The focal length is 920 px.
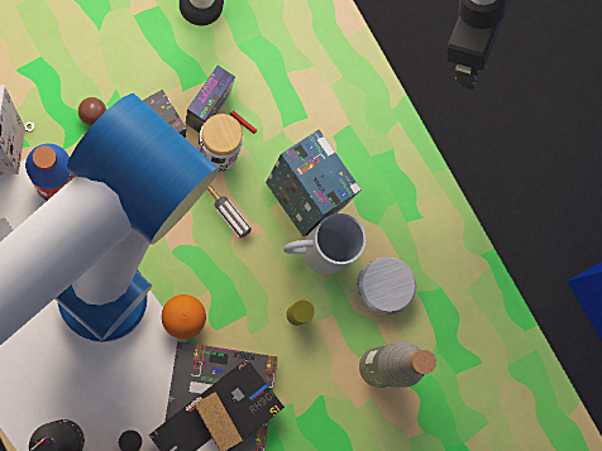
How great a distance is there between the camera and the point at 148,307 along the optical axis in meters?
1.319

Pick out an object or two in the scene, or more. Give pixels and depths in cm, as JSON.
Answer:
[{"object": "box", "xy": [210, 97], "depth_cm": 131.6}, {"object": "can", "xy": [386, 286], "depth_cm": 134.5}, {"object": "jar", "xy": [220, 140], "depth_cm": 127.4}, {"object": "mug", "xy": [333, 243], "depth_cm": 137.6}]

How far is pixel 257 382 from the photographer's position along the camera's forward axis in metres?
1.283

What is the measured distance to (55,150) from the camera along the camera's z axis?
1.216m

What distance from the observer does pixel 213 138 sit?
50.10 inches

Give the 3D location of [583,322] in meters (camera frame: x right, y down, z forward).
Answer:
(0.678, 0.235, 2.254)

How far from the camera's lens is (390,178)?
1.413 meters

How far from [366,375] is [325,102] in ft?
1.378

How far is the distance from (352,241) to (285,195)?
0.395 ft

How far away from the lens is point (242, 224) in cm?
134.0

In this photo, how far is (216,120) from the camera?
127.8 cm

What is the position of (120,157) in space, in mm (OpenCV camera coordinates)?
(-159, -60, 801)

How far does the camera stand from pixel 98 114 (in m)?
1.320
